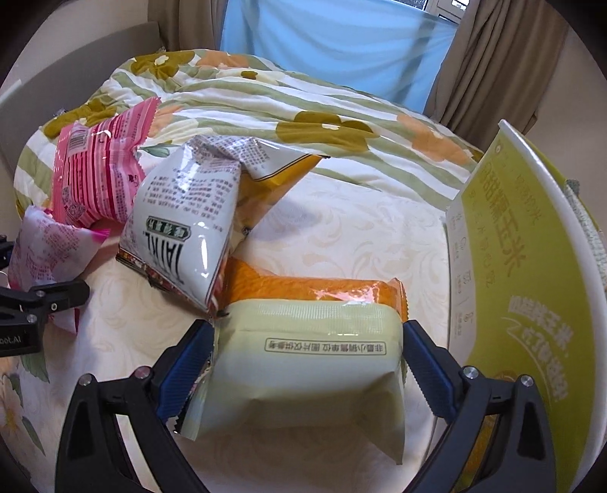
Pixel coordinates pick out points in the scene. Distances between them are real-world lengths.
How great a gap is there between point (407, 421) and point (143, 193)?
0.640 feet

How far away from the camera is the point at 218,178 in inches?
3.79

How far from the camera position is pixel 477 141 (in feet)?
2.909

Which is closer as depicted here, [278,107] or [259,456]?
[259,456]

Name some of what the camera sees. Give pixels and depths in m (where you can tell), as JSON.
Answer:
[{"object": "folded floral quilt", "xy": [285, 110], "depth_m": 0.588}, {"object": "orange packet", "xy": [315, 284], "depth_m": 0.098}, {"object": "yellow-green cardboard box", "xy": [524, 288]}, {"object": "pale yellow-green packet", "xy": [307, 360], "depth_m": 0.078}]

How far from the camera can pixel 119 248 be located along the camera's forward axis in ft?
0.419

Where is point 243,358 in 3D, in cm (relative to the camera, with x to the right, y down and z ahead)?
(-2.2, 3.8, 8.0)

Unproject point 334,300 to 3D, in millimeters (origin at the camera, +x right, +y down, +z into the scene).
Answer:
(13, 17, 93)

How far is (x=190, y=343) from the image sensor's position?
82mm

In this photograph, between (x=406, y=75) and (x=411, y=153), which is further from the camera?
(x=406, y=75)

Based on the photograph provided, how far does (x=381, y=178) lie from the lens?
46.7 centimetres

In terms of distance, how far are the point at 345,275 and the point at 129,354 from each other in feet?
0.480

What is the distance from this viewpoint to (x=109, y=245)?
13.2 cm

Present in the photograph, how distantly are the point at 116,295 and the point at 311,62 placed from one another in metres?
1.358

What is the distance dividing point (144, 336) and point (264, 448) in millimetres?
93

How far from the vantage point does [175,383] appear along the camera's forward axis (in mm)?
65

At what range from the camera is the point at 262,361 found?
7.9 cm

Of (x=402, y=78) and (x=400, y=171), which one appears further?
(x=402, y=78)
